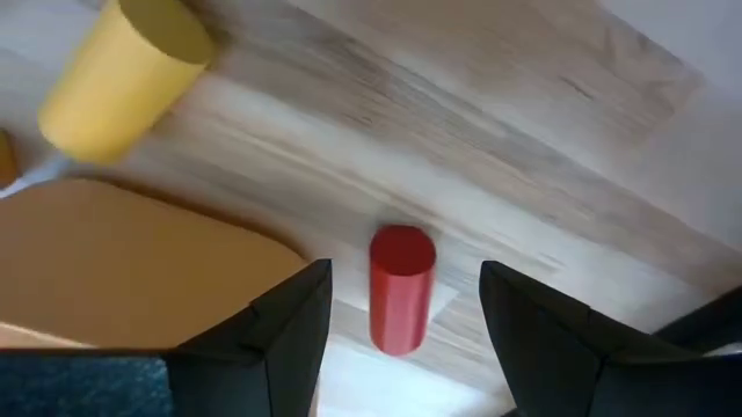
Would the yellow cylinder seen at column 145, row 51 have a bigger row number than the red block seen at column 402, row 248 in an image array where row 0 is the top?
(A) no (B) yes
(A) no
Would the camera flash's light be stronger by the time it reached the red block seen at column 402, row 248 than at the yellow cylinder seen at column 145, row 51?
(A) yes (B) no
(B) no
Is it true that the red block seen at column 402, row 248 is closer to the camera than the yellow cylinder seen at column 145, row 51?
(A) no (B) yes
(A) no
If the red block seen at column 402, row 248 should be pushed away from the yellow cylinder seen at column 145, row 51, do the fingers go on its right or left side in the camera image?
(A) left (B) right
(A) left
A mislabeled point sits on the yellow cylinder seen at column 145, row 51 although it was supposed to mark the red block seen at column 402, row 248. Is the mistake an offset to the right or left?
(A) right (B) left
(B) left
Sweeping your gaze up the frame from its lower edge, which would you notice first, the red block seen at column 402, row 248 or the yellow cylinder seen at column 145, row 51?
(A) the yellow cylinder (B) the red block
(B) the red block
